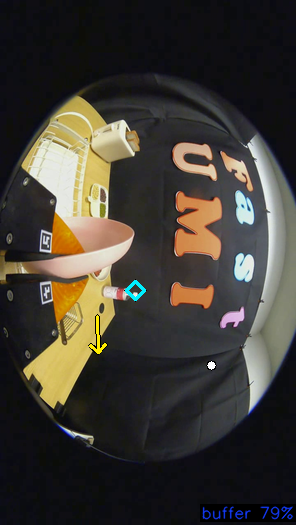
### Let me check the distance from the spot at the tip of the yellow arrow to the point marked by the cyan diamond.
About 25.3 in.

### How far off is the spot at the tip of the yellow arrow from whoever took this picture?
About 32.6 in.

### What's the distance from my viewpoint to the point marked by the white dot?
About 25.8 in.

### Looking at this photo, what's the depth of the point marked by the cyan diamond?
About 30.0 in.

